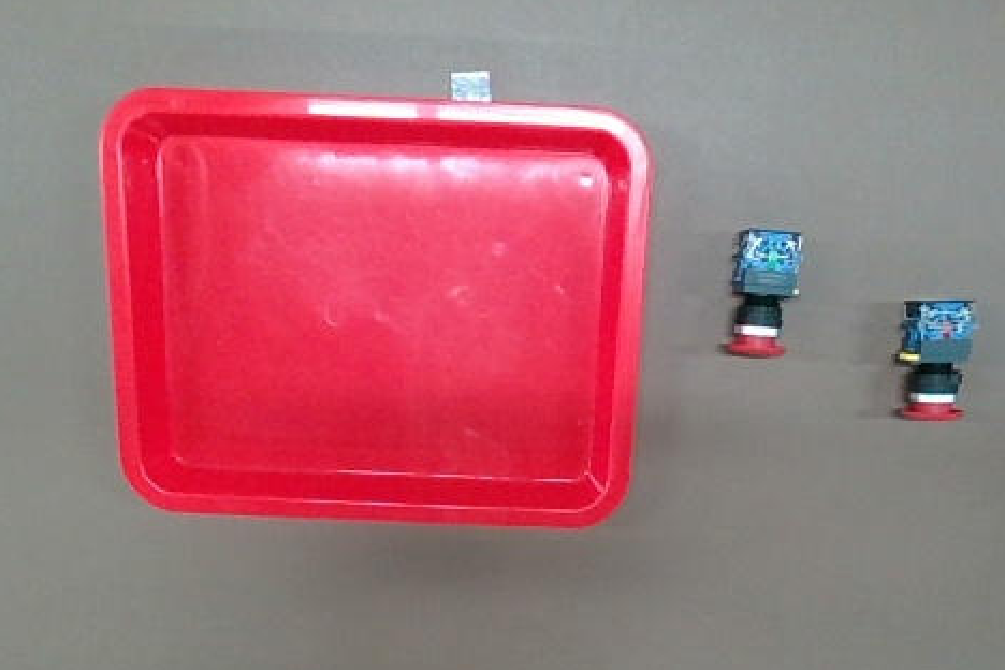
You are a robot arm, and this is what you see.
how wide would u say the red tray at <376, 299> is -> 32.7 cm
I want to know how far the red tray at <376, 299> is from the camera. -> 54.0 cm
